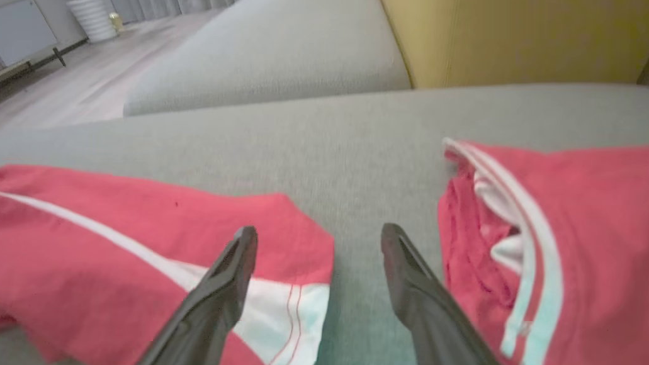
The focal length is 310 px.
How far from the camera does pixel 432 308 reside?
0.07m

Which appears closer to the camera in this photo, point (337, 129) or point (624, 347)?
point (624, 347)

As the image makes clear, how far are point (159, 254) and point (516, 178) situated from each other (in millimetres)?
196

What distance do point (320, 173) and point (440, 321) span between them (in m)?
0.18

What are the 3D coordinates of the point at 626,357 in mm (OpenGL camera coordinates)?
(109, -63, -104)

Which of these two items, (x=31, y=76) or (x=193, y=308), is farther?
(x=31, y=76)

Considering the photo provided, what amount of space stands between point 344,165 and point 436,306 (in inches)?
7.16

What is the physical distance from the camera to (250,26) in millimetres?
757

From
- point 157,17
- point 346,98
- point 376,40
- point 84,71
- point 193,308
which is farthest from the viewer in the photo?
point 157,17

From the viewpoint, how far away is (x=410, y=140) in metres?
0.27

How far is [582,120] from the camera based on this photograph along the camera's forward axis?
0.28m

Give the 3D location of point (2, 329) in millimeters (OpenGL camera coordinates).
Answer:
(-196, -89, -167)

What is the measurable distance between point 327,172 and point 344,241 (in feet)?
0.23

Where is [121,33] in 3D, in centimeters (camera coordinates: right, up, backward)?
(-204.1, 150.0, -313.4)

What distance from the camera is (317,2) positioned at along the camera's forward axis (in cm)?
88.3

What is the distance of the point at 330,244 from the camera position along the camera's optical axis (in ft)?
0.52

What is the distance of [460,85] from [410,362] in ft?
1.47

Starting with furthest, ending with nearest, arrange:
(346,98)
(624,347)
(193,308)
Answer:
(346,98) > (624,347) > (193,308)

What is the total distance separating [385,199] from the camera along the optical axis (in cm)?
21.4

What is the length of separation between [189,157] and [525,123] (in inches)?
12.01

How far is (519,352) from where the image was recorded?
0.11 meters

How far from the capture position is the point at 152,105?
22.68 inches

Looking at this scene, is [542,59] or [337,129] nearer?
[337,129]
